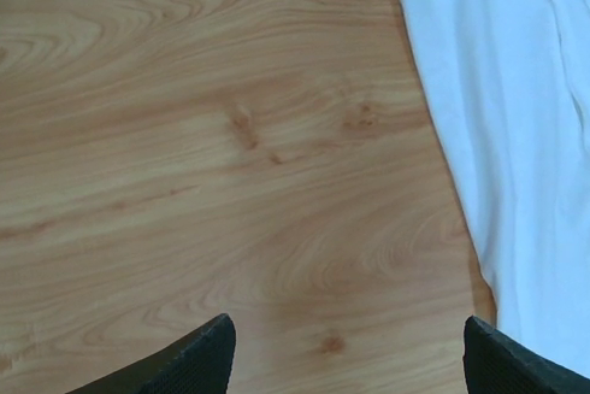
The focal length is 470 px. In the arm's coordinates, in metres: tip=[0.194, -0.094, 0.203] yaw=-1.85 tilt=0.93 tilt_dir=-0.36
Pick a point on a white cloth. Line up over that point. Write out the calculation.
White cloth: at (558, 88)
Going straight down, the gripper lands at: (321, 310)
Error right in the image ≈ 0.184 m
Error up in the image ≈ 0.175 m
Image right, in the arm's axes = (cos(yaw), sin(yaw)) = (cos(-1.85), sin(-1.85)) = (-0.276, -0.961)
Image up, in the arm's axes = (-sin(yaw), cos(yaw)) = (0.961, -0.276)
Move = error right × image right + error up × image up = 0.184 × (-0.276, -0.961) + 0.175 × (0.961, -0.276) = (0.117, -0.225) m
Target = tip + move = (0.194, -0.094) + (0.117, -0.225) = (0.311, -0.319) m
Length of the move = √(0.117² + (-0.225)²) = 0.254 m
Lined up before the move (within 0.02 m)? 0.254 ≥ 0.02, so no
